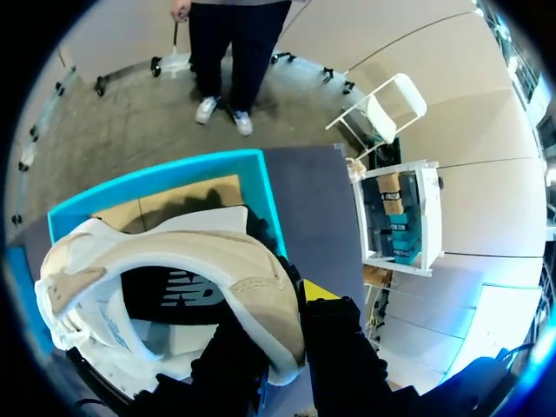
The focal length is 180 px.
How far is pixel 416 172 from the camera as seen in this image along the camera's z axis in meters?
0.98

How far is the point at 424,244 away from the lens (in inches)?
39.68

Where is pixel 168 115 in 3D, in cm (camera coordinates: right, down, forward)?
(-79.4, -64.7, 87.6)

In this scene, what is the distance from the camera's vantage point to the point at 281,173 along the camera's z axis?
41.9cm

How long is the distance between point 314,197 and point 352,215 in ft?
0.47

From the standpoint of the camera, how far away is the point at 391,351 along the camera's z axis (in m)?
1.53

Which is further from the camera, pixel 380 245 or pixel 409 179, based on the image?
pixel 380 245

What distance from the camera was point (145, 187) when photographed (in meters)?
0.21

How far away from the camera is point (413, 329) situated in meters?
1.36

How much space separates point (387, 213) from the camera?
4.059ft

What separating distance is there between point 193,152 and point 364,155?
1.42m

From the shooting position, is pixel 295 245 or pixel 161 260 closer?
pixel 161 260

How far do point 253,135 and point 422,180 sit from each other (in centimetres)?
118.2

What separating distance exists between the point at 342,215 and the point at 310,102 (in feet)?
4.46

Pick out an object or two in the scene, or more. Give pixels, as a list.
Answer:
- shoe (218, 261)

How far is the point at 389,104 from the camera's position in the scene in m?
1.55

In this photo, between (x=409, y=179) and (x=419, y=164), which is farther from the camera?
(x=409, y=179)

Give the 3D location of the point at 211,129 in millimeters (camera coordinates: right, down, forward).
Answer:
(-512, -552, 1023)
